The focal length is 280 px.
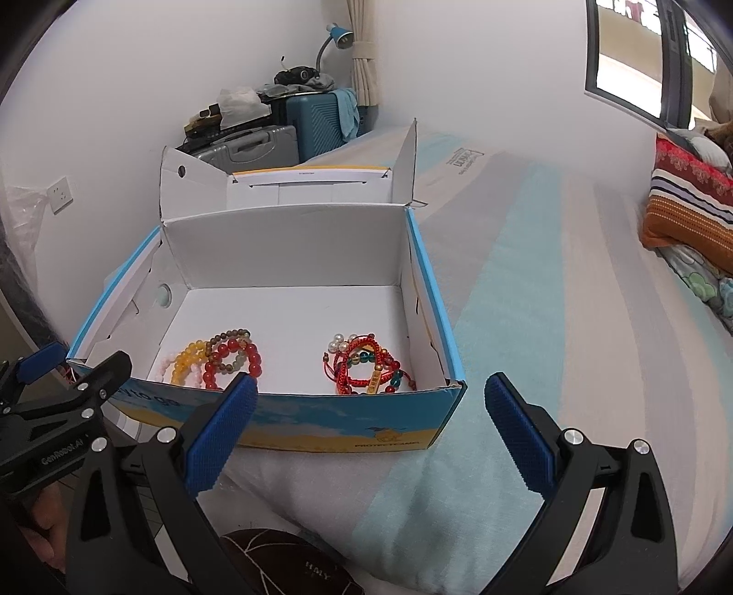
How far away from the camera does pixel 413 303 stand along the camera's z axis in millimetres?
288

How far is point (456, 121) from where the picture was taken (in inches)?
41.73

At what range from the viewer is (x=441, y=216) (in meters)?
0.579

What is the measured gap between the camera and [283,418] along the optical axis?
16.4 centimetres

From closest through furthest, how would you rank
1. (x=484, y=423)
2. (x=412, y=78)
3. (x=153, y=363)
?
(x=484, y=423) < (x=153, y=363) < (x=412, y=78)

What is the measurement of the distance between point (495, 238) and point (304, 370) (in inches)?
17.30

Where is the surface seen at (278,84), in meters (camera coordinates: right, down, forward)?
(-0.387, -0.868, 0.856)

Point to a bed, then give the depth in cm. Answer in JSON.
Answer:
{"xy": [549, 284], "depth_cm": 40.9}

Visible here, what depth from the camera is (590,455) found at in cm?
5.0

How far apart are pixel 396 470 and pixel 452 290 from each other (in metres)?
0.251

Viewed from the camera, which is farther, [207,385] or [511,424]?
[207,385]

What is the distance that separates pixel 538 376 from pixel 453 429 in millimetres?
124

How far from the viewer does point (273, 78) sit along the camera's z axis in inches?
35.95

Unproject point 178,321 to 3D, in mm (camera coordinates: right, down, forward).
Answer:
(-274, 32, 327)

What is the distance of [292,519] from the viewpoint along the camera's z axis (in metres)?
0.184

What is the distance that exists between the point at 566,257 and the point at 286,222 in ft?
1.745

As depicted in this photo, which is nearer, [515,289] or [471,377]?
[471,377]

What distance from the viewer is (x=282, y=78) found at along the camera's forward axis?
86.4 cm
